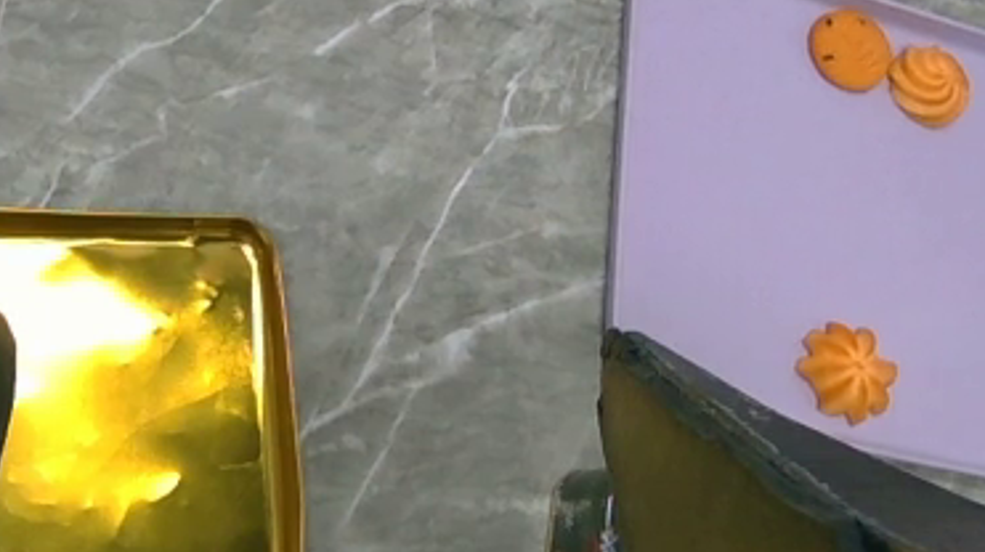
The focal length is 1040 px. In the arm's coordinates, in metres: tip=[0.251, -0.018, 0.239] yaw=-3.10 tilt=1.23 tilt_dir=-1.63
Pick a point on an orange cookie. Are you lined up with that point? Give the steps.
Orange cookie: at (845, 43)
Going straight down, the gripper lands at: (142, 480)
Gap right in the image ≈ 0.311 m
Gap up in the image ≈ 0.212 m
Image right, in the arm's axes = (cos(yaw), sin(yaw)) = (cos(-3.10), sin(-3.10)) = (-0.999, -0.042)
Image up, in the arm's axes = (-sin(yaw), cos(yaw)) = (0.042, -0.999)
Move = gap right × image right + gap up × image up = 0.311 × (-0.999, -0.042) + 0.212 × (0.042, -0.999) = (-0.302, -0.225) m
Goal = tip + move = (0.251, -0.018) + (-0.302, -0.225) = (-0.051, -0.243) m
Distance to move = √((-0.302)² + (-0.225)²) = 0.377 m
Lined up (within 0.02 m)? 0.377 ≥ 0.02, so no
